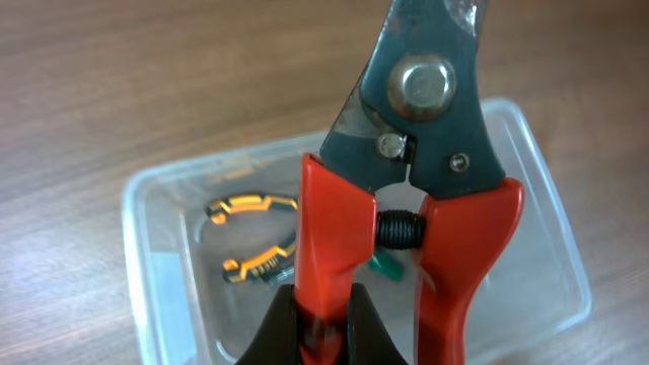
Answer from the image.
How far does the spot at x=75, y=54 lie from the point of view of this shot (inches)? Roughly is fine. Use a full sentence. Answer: The distance from the camera to the spot at x=75, y=54 is 13 in.
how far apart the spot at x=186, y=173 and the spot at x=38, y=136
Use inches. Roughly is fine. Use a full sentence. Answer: The segment joining the spot at x=186, y=173 and the spot at x=38, y=136 has a length of 7 in.
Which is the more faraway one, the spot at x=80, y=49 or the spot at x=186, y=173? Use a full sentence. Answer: Checking the spot at x=80, y=49 against the spot at x=186, y=173, the farther from the camera turns out to be the spot at x=80, y=49.
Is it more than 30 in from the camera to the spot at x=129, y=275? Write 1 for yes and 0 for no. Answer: 0
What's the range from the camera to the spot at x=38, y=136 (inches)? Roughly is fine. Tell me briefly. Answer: The spot at x=38, y=136 sits 12 in from the camera.
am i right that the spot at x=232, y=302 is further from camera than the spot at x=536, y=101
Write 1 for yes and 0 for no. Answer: 0
